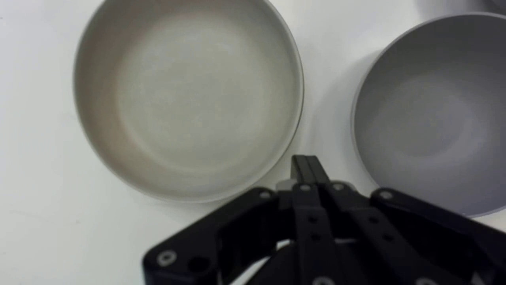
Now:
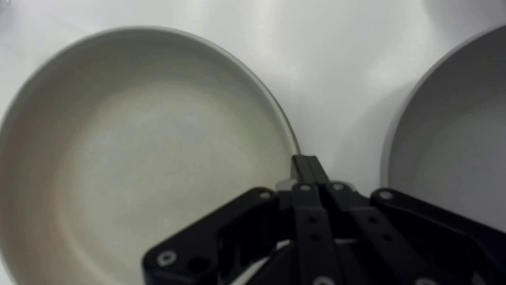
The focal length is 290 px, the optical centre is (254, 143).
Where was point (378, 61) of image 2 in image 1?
[370, 26]
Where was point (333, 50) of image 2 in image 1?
[339, 11]
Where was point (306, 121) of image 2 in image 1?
[309, 63]
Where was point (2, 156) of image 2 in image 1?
[85, 48]
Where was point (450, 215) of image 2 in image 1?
on the gripper
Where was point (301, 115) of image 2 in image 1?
[306, 58]
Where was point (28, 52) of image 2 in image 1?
out of view
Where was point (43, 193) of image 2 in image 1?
[106, 84]
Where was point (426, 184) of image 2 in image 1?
[382, 120]
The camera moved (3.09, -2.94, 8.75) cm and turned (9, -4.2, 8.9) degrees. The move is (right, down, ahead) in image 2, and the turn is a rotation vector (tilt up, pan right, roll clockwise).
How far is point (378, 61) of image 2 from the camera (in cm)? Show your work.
Same point in image 1: (370, 26)
Lens distortion: small
Without the rotation = (370, 26) rotated by (-9, 4.2, -8.9) degrees = (372, 56)
Disparity in x = 372 - 378 = -6 px, too small to triangulate
Depth by eye ≈ 22.3 cm
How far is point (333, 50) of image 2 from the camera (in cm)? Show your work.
Same point in image 1: (339, 11)
Lens distortion: small
Without the rotation = (339, 11) rotated by (-9, 4.2, -8.9) degrees = (339, 48)
Disparity in x = 339 - 333 = 6 px, too small to triangulate
Depth by eye ≈ 22.9 cm
